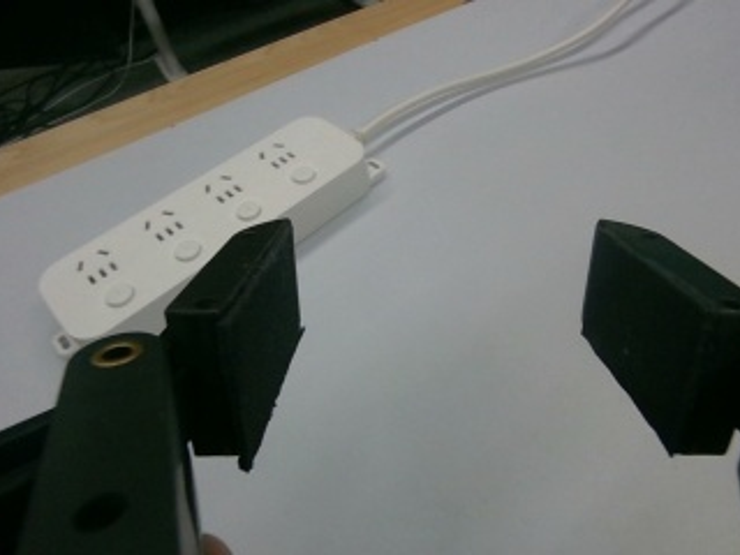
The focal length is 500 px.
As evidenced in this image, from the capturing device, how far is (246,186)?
319 millimetres

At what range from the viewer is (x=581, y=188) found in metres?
0.335

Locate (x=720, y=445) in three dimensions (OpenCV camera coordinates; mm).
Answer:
(57, 28, 78)

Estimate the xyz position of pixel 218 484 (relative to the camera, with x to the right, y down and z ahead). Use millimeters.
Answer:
(-71, 98, 244)

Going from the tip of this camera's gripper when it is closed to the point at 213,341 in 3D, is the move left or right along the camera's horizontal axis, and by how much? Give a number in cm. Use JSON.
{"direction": "left", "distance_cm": 3.6}

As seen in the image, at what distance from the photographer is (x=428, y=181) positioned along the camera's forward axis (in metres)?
0.353

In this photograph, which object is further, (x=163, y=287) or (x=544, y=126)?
(x=544, y=126)

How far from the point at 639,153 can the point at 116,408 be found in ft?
1.243

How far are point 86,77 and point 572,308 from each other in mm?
1936

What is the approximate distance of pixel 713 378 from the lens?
0.074m

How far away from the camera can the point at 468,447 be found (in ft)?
0.785

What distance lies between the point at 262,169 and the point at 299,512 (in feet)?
0.666

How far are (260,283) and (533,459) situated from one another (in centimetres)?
19.2

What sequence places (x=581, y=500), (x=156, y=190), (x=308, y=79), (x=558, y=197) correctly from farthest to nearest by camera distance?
(x=308, y=79) → (x=156, y=190) → (x=558, y=197) → (x=581, y=500)

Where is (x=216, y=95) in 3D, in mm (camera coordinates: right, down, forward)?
(-141, -168, 473)

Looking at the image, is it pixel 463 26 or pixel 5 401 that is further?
pixel 463 26

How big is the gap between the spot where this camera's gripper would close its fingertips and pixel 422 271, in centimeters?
20.1

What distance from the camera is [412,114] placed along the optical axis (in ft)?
1.312

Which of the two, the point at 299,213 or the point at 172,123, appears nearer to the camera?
the point at 299,213

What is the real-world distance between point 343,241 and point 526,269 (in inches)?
4.58

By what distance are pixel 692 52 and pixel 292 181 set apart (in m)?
0.375

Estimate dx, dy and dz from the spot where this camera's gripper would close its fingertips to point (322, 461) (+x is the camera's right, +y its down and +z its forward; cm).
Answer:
(-3.5, 9.3, 13.8)

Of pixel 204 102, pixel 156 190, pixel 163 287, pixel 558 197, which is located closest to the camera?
pixel 163 287

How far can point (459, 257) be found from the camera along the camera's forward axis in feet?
1.018

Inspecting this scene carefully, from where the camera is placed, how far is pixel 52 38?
1.671m

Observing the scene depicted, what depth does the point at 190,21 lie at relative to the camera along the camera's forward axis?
1.703m

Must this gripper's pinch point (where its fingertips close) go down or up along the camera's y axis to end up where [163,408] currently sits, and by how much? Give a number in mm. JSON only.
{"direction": "down", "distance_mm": 21}
